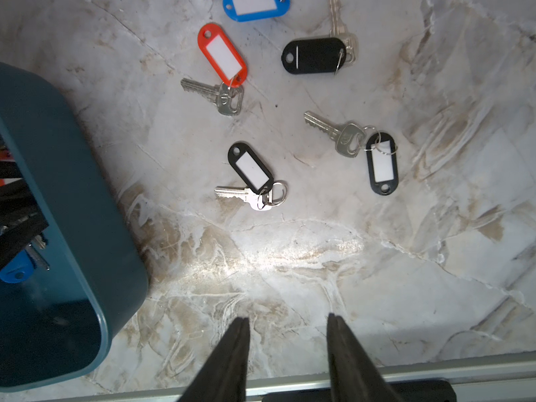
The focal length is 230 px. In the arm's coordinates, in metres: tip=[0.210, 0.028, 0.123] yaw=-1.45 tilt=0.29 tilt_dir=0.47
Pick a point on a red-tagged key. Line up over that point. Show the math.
Red-tagged key: pixel (214, 44)
Going straight down, the gripper lands at: (303, 234)
Error right in the image ≈ -0.071 m
Error up in the image ≈ 0.146 m
Image right, in the arm's axes = (cos(yaw), sin(yaw)) = (cos(-1.45), sin(-1.45)) = (0.121, -0.993)
Image up, in the arm's axes = (-sin(yaw), cos(yaw)) = (0.993, 0.121)
Move = error right * image right + error up * image up = -0.071 * (0.121, -0.993) + 0.146 * (0.993, 0.121) = (0.136, 0.088) m
Goal = tip + move = (0.210, 0.028) + (0.136, 0.088) = (0.346, 0.116) m
Distance to move = sqrt(0.136^2 + 0.088^2) = 0.162 m
Lined up before moving (within 0.02 m)? 0.162 >= 0.02, so no
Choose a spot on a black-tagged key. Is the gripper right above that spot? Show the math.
Black-tagged key: pixel (310, 56)
Going straight down, the gripper lands at: (303, 234)
Error right in the image ≈ 0.003 m
Error up in the image ≈ 0.135 m
Image right, in the arm's axes = (cos(yaw), sin(yaw)) = (cos(-1.45), sin(-1.45)) = (0.121, -0.993)
Image up, in the arm's axes = (-sin(yaw), cos(yaw)) = (0.993, 0.121)
Move = error right * image right + error up * image up = 0.003 * (0.121, -0.993) + 0.135 * (0.993, 0.121) = (0.134, 0.013) m
Goal = tip + move = (0.210, 0.028) + (0.134, 0.013) = (0.344, 0.041) m
Distance to move = sqrt(0.134^2 + 0.013^2) = 0.135 m
Lined up (within 0.02 m)? 0.135 >= 0.02, so no
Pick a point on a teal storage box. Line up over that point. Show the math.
Teal storage box: pixel (49, 321)
Going straight down, the gripper lands at: (303, 234)
Error right in the image ≈ -0.269 m
Error up in the image ≈ -0.097 m
Image right, in the arm's axes = (cos(yaw), sin(yaw)) = (cos(-1.45), sin(-1.45)) = (0.121, -0.993)
Image up, in the arm's axes = (-sin(yaw), cos(yaw)) = (0.993, 0.121)
Move = error right * image right + error up * image up = -0.269 * (0.121, -0.993) + (-0.097) * (0.993, 0.121) = (-0.129, 0.255) m
Goal = tip + move = (0.210, 0.028) + (-0.129, 0.255) = (0.081, 0.283) m
Distance to move = sqrt((-0.129)^2 + 0.255^2) = 0.286 m
Lined up before moving (within 0.02 m)? 0.286 >= 0.02, so no
